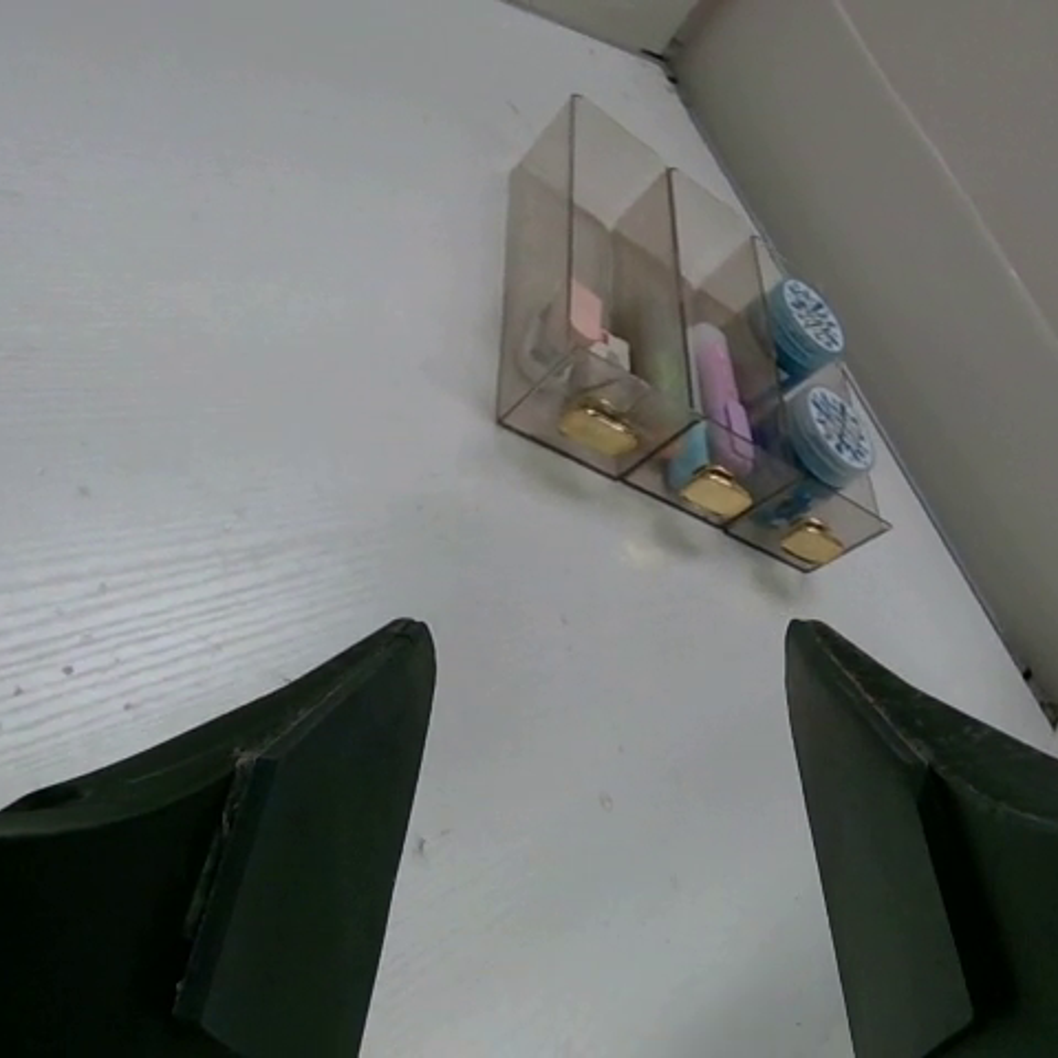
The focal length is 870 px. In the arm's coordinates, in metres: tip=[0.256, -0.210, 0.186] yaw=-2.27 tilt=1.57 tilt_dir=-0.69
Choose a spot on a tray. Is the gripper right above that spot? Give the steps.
Tray: at (679, 375)
Spot straight below the gripper: (245, 886)
Gap right in the image ≈ 0.130 m
Gap up in the image ≈ 0.275 m
Image right, in the arm's axes = (cos(yaw), sin(yaw)) = (cos(-2.27), sin(-2.27)) = (-0.644, -0.765)
Image up, in the arm's axes = (-sin(yaw), cos(yaw)) = (0.765, -0.644)
Move = gap right × image right + gap up × image up = 0.130 × (-0.644, -0.765) + 0.275 × (0.765, -0.644) = (0.127, -0.277) m
Goal = tip + move = (0.256, -0.210) + (0.127, -0.277) = (0.383, -0.487) m
Length of the move = √(0.127² + (-0.277)²) = 0.305 m
Lined up (within 0.02 m)? 0.305 ≥ 0.02, so no
